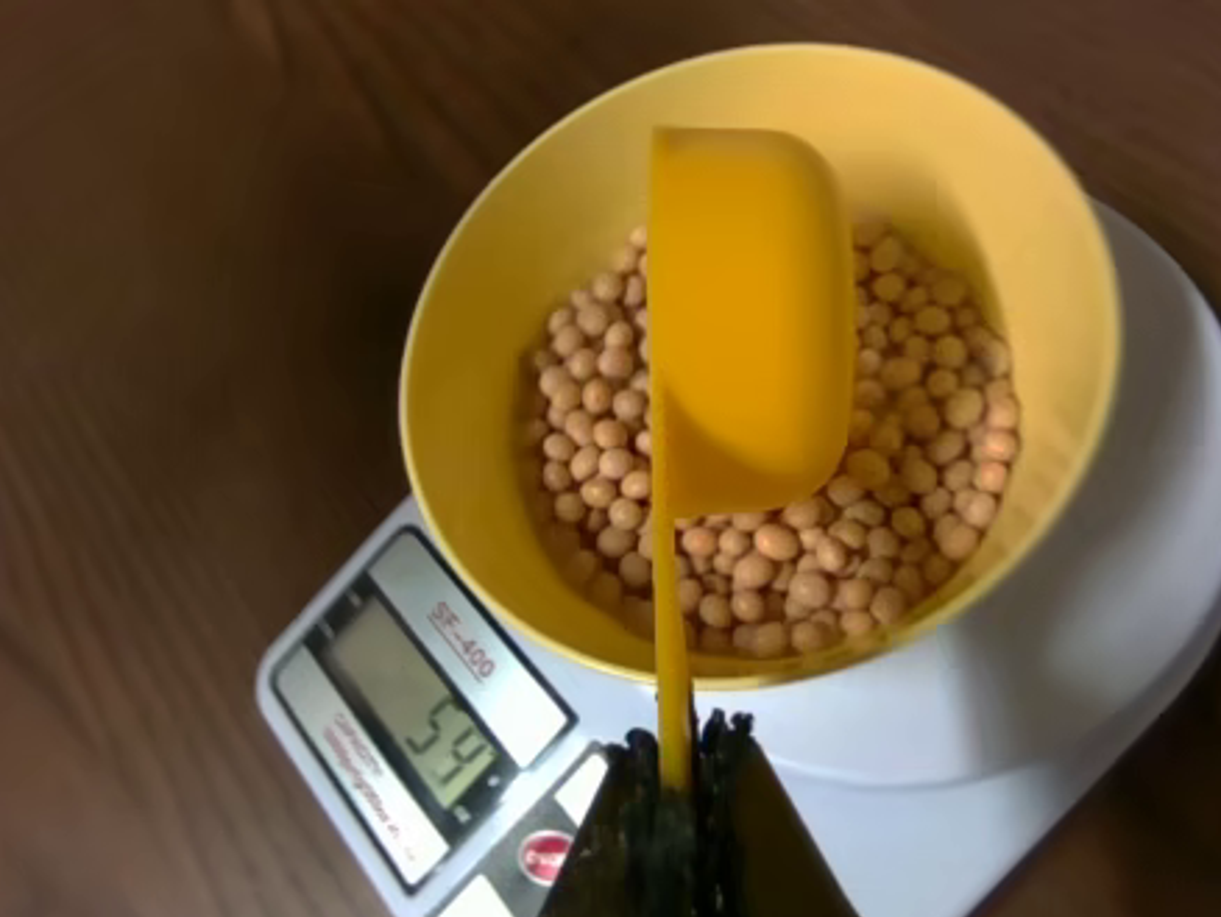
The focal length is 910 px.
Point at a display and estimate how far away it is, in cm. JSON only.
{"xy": [436, 734], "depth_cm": 20.6}
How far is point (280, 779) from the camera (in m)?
0.232
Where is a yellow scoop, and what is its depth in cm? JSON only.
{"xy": [754, 280], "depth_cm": 12.5}
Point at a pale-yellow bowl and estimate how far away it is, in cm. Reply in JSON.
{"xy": [938, 157], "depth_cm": 16.4}
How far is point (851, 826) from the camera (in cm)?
17.5
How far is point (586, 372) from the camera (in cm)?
17.9
